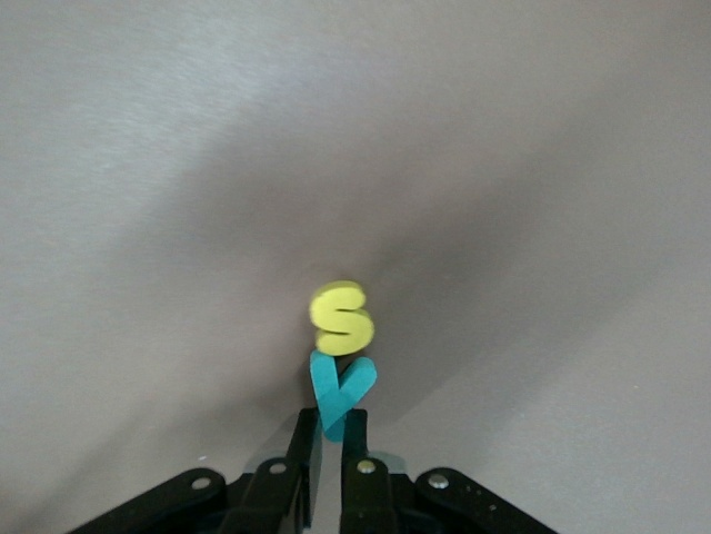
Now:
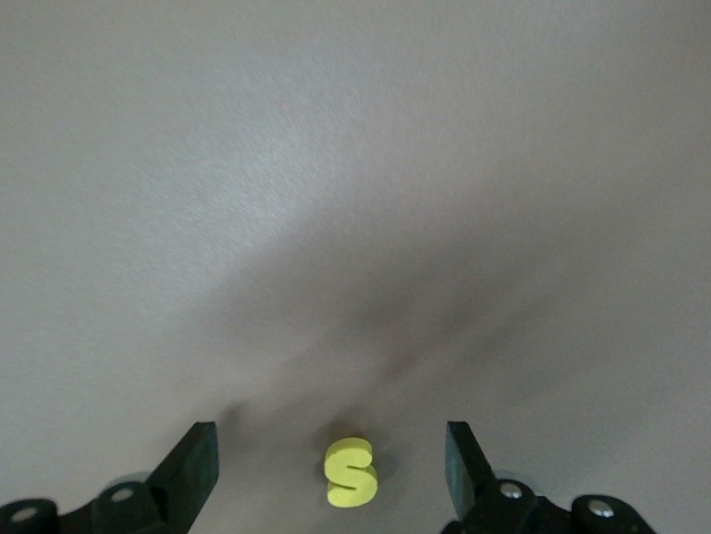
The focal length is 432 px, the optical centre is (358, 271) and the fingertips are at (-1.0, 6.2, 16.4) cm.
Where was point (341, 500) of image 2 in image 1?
[334, 347]
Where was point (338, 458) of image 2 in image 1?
[324, 301]
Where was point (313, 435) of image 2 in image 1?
[293, 281]
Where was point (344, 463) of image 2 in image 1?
[333, 306]
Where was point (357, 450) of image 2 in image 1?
[345, 289]
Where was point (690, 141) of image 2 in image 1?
out of view
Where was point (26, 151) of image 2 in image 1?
out of view
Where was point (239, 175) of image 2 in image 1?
out of view
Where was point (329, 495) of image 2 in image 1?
[320, 344]
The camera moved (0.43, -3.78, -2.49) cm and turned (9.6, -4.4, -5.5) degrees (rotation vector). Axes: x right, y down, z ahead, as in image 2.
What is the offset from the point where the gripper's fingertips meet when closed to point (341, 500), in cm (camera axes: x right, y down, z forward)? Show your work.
Match in image 1: (334, 347)
Lens distortion: small
With the camera's turn undone = (334, 347) rotated by (-9.6, 4.4, 5.5) degrees = (356, 423)
Shift in y = 423 - 500 = -77 px
Pixels from centre = 423 - 271 = 152 px
Depth = (focal length · move down - pixels from centre · move ahead) / shift = (432 · (-3.78) - 152 · (-2.49)) / (-77) = (-1632.96 - (-378.48)) / (-77) = -1254.48 / (-77) = 16.3 cm
Right of the camera = (x - centre x) · depth / focal length = (341 - 358) · 16.3 / 432 = -0.6 cm
Down from the camera = (y - centre y) · depth / focal length = (500 - 271) · 16.3 / 432 = 8.6 cm
From the fingertips = (right, down, depth) - fingertips = (-0.6, 8.6, 16.3) - (-1.0, 6.2, 16.4) = (0.4, 2.4, -0.1) cm
Between the fingers? no
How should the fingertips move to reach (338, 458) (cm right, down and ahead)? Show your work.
Match in image 1: (324, 301)
Lens distortion: small
With the camera's turn undone = (324, 301) rotated by (-9.6, 4.4, 5.5) degrees = (351, 373)
Shift in y = 373 - 458 = -85 px
Pixels from centre = 373 - 271 = 102 px
Depth = (focal length · move down - pixels from centre · move ahead) / shift = (432 · (-3.78) - 102 · (-2.49)) / (-85) = (-1632.96 - (-253.98)) / (-85) = -1378.98 / (-85) = 16.2 cm
Right of the camera = (x - centre x) · depth / focal length = (338 - 358) · 16.2 / 432 = -0.8 cm
Down from the camera = (y - centre y) · depth / focal length = (458 - 271) · 16.2 / 432 = 7.0 cm
From the fingertips = (right, down, depth) - fingertips = (-0.8, 7.0, 16.2) - (-1.0, 6.2, 16.4) = (0.2, 0.8, -0.2) cm
Between the fingers? yes
